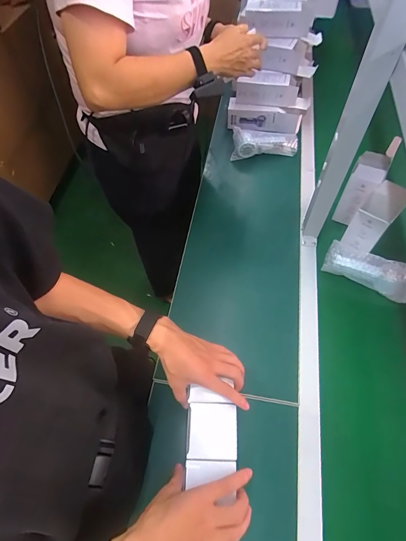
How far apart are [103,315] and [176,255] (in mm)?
666

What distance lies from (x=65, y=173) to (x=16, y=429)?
1.891 m

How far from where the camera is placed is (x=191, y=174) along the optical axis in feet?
4.088

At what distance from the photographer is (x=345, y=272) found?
2.440 ft

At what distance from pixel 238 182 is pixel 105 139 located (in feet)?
1.376

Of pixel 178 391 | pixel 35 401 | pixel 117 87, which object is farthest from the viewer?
pixel 117 87

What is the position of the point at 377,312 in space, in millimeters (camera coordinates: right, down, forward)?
(421, 102, 749)

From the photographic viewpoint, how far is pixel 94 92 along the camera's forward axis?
21.20 inches

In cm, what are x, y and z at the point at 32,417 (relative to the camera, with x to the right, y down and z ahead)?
(-14.9, 12.8, 27.6)

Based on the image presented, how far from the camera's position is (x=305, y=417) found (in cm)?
64.0

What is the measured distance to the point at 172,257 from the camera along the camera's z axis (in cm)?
111.2

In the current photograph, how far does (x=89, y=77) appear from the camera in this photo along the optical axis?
1.729 feet

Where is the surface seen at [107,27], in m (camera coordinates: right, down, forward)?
(-0.154, -0.392, 0.491)

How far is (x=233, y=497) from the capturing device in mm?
406

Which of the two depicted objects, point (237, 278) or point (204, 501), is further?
point (237, 278)

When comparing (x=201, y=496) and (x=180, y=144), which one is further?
(x=180, y=144)

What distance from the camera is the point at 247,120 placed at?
1042 mm

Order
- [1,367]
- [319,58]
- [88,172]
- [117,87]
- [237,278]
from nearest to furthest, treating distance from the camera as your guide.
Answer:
[1,367], [117,87], [237,278], [319,58], [88,172]

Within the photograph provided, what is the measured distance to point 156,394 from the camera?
0.646 meters

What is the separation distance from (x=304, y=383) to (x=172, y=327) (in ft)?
1.243

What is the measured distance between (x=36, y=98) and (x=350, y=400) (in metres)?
1.868

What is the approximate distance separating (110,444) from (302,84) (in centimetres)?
113.5

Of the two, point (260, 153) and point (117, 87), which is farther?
point (260, 153)
